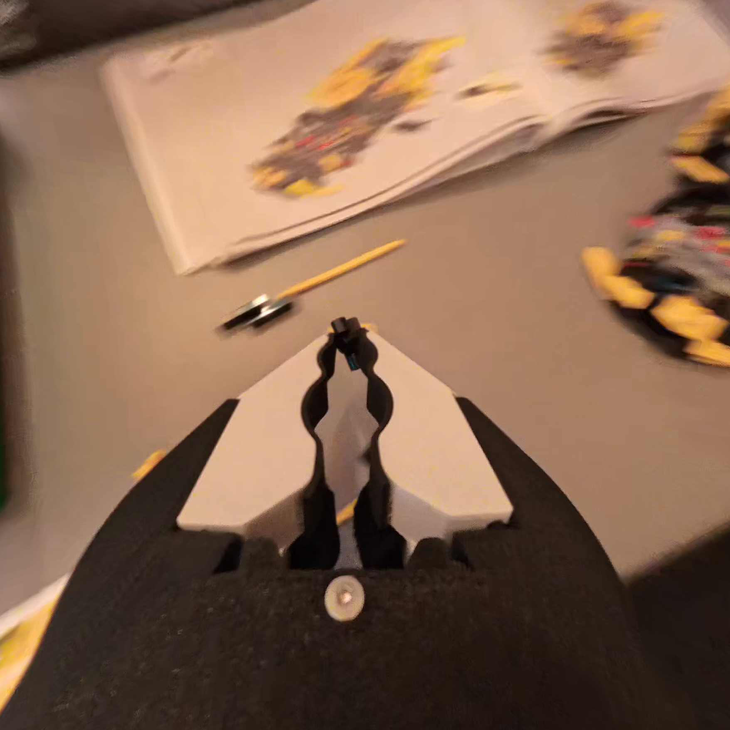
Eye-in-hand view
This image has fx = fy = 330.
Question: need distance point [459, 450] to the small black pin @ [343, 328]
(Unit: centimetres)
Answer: roughly 8.4 centimetres

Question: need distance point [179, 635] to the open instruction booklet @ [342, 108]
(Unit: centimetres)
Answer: roughly 30.2 centimetres

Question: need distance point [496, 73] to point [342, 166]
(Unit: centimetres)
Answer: roughly 13.5 centimetres

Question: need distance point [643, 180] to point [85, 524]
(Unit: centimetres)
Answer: roughly 43.4 centimetres

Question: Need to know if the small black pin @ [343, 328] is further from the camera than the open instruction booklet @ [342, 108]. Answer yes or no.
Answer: No.

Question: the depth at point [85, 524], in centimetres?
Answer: It's 16.2 centimetres away.

